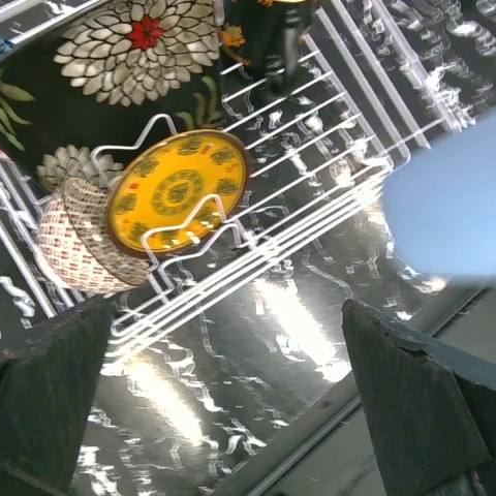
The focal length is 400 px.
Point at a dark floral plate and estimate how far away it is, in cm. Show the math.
Location: (81, 87)
Opposite edges: (0, 147), (216, 33)
Span in pixels = √((216 − 0)² + (147 − 33)²) = 244 px
Actual span ≈ 19.2 cm
Distance = focal length × actual span / span in pixels = 400 × 19.2 / 244 = 31.5 cm
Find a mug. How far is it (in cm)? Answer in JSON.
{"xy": [262, 31], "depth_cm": 39.2}
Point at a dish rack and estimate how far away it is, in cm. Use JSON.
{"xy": [379, 147], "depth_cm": 49.3}
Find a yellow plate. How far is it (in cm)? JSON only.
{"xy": [195, 164], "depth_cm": 37.1}
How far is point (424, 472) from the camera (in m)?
0.087
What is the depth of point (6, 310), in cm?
43.0
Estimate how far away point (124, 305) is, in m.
0.445
